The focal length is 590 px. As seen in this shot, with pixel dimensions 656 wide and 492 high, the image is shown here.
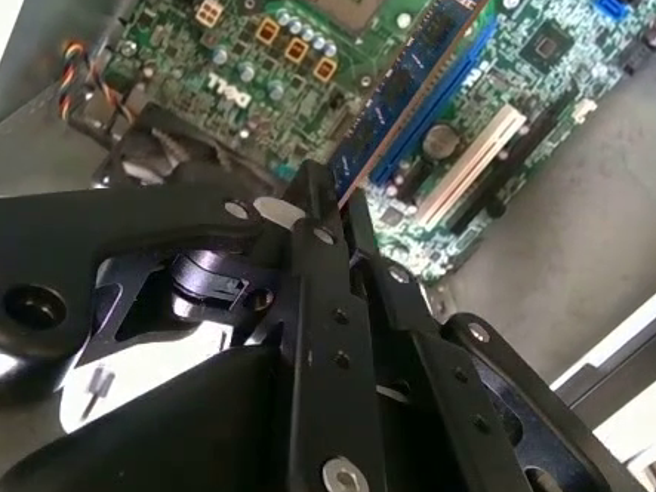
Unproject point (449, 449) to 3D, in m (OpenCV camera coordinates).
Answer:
(0.016, 0.026, 0.077)

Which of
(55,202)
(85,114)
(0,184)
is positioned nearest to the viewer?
(55,202)

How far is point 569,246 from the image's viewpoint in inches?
12.25

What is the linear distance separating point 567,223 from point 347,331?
26.4 cm

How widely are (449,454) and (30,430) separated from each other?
0.167ft

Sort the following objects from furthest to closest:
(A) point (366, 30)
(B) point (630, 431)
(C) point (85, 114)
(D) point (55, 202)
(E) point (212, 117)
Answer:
(E) point (212, 117)
(A) point (366, 30)
(C) point (85, 114)
(B) point (630, 431)
(D) point (55, 202)

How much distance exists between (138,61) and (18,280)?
0.272 m

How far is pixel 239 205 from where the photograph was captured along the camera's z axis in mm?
114

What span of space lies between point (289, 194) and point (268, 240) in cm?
3.6

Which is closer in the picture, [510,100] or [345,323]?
[345,323]

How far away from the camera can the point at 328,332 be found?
0.288ft

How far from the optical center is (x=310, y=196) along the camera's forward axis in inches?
5.56

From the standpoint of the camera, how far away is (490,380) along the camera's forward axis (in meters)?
0.110

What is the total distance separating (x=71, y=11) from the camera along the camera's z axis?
21.9 cm

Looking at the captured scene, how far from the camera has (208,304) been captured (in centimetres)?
10.8

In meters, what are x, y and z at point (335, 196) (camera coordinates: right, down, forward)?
(0.002, -0.013, 0.147)

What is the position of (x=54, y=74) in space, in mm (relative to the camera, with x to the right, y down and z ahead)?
(-119, -74, 245)

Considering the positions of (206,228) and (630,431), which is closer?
(206,228)

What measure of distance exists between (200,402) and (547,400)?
0.215 ft

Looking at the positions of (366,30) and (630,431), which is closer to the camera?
(630,431)

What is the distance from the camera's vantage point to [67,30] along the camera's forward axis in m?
0.231

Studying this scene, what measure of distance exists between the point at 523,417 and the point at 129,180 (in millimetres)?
160

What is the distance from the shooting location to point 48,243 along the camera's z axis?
7.8 centimetres
